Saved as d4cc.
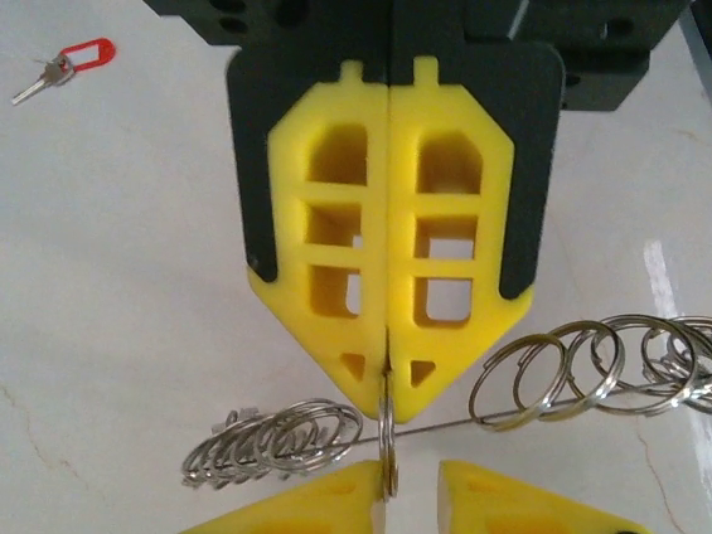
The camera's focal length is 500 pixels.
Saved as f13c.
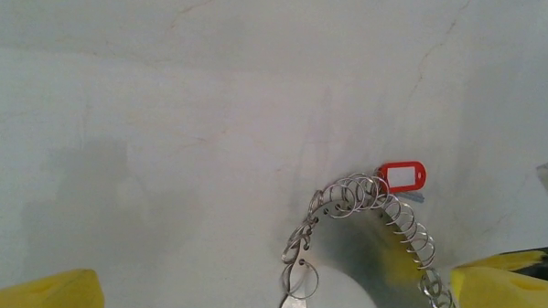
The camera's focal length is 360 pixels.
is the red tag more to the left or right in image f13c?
Right.

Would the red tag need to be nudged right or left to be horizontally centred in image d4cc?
Right.

